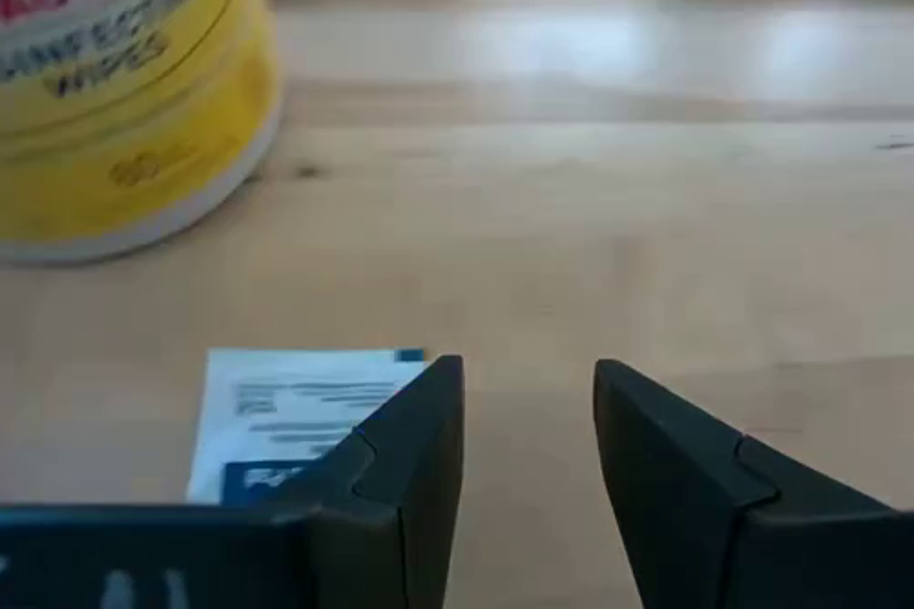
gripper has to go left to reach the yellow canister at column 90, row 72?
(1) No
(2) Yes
(2)
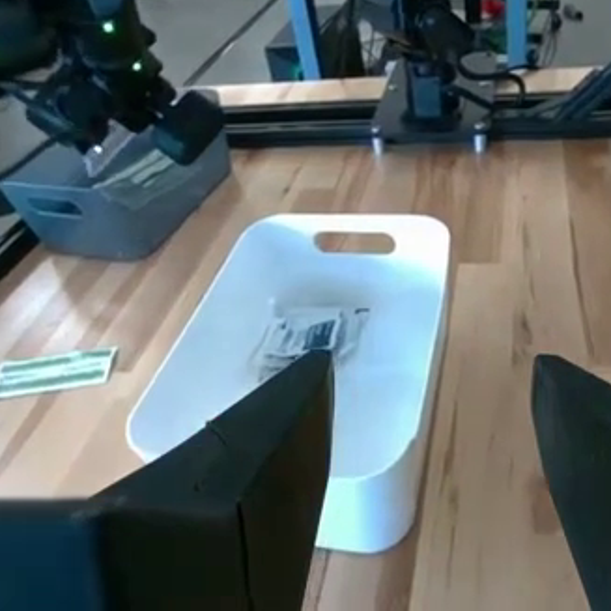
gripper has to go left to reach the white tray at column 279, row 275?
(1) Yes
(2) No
(1)
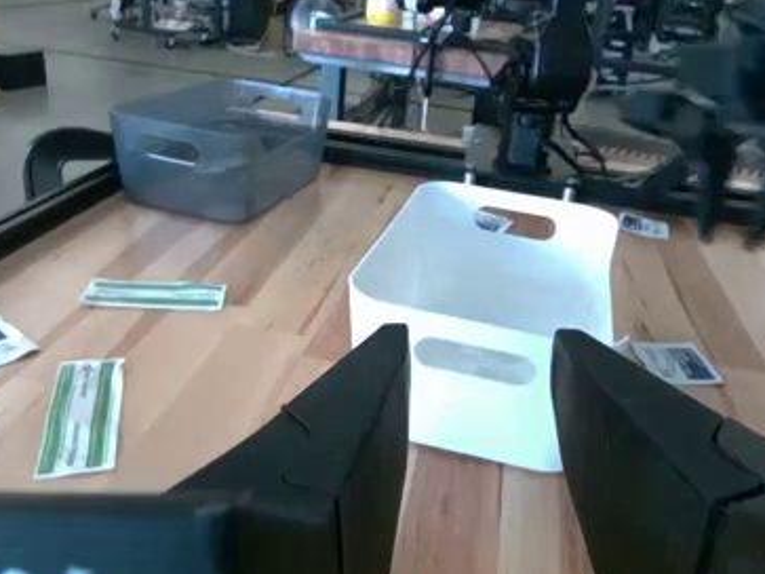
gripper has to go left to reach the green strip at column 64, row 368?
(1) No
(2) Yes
(2)
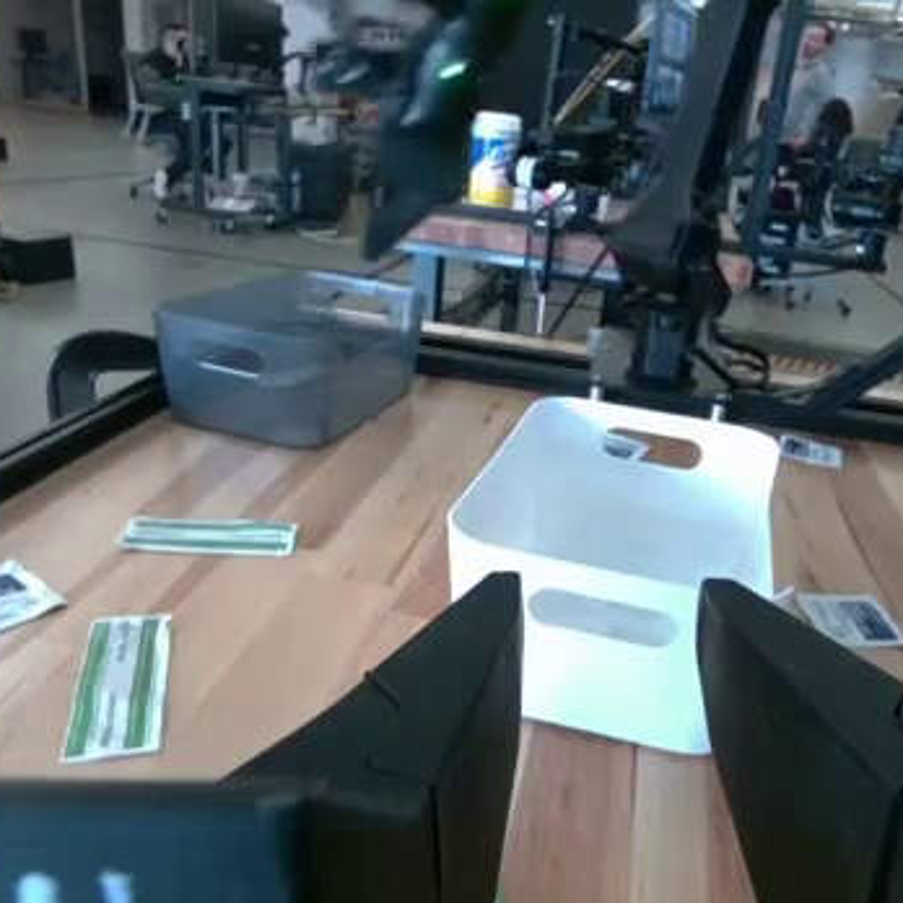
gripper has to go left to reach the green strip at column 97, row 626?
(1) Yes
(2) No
(1)
